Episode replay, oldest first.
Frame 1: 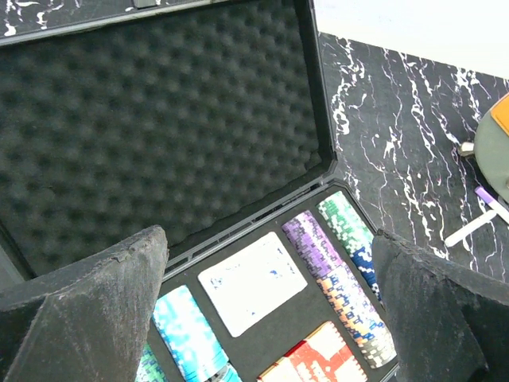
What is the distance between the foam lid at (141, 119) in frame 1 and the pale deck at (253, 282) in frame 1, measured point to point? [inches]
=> 7.1
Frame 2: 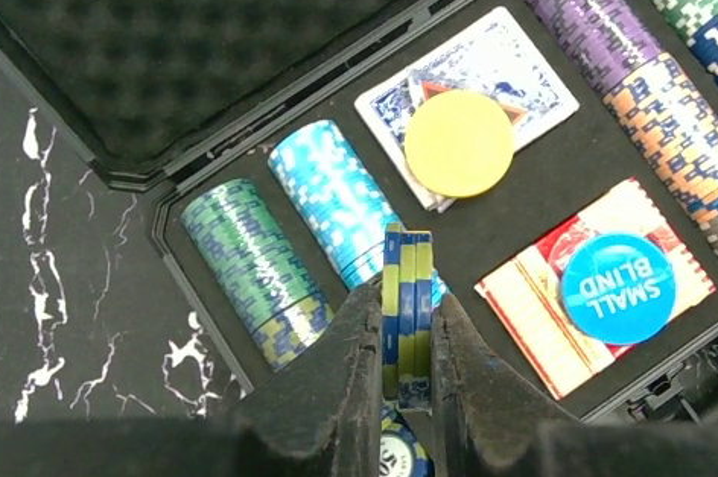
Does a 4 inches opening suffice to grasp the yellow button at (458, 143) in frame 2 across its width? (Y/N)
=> Y
